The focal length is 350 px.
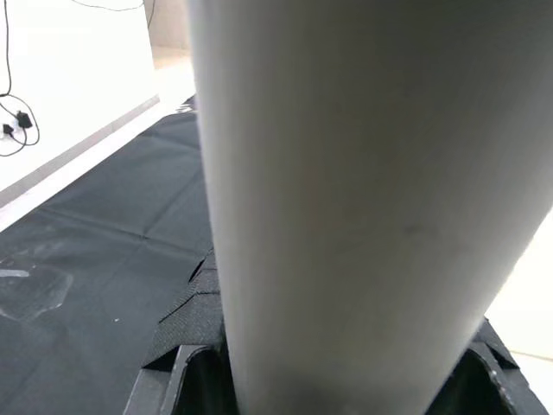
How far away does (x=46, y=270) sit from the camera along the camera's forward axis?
361 mm

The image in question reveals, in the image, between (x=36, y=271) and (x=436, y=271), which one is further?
(x=36, y=271)

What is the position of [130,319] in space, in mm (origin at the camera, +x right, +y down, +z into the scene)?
(-137, 108, 322)

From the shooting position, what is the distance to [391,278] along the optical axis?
0.162 feet

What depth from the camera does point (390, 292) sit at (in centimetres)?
5.0

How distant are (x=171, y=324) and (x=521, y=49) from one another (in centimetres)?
6.7

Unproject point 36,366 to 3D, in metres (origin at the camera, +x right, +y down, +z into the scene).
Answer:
(-0.197, 0.133, 0.285)

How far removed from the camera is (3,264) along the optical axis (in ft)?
1.19

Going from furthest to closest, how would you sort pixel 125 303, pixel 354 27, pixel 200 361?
pixel 125 303 → pixel 200 361 → pixel 354 27

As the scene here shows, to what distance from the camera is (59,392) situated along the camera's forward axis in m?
0.27

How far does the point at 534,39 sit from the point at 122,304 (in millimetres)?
364

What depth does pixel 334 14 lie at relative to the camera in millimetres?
36

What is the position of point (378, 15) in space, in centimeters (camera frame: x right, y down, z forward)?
(1.0, -1.9, 3.6)

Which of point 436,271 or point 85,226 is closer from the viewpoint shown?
point 436,271

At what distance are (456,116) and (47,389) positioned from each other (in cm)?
34.3

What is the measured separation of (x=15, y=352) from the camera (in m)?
0.29

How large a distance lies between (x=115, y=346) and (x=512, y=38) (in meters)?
0.34

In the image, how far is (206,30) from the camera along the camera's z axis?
0.04 meters

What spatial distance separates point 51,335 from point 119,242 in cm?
11.6

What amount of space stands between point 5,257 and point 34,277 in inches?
2.04

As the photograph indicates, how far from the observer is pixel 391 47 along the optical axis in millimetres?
37

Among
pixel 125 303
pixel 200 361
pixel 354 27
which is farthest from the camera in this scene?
pixel 125 303

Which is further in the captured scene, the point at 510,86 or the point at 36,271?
the point at 36,271
